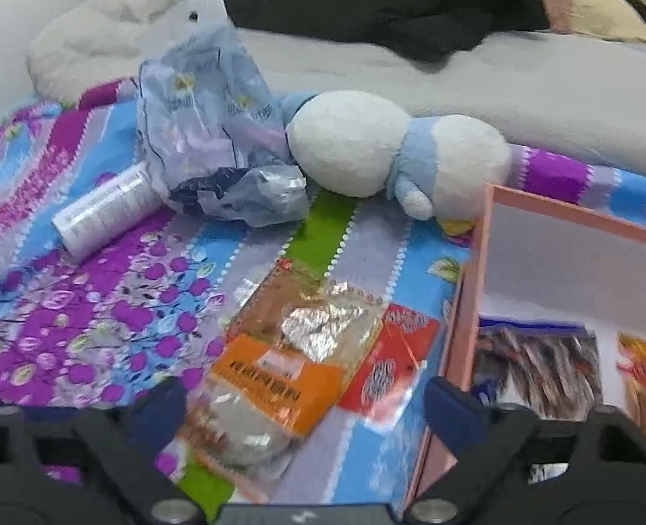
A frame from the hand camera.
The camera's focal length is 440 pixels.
I want to know how far point (153, 257) is from the camera. Measure in inches. Reply in plain English.
=> Point (153, 257) sits 16.6 inches from the camera.
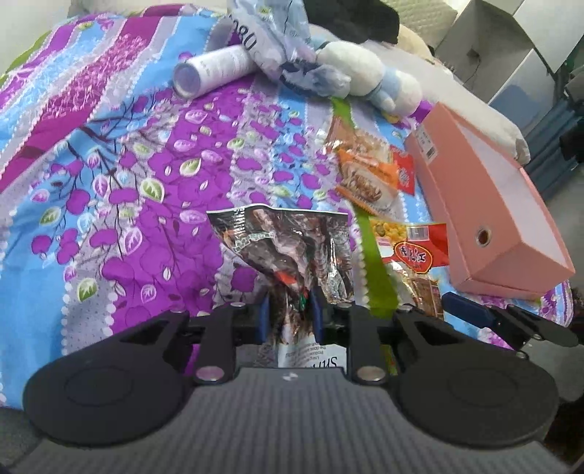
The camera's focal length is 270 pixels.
I want to know how far point (169, 180) is from the camera. Measure in inches. Reply in plain English.
=> Point (169, 180) sits 9.3 inches from the camera.
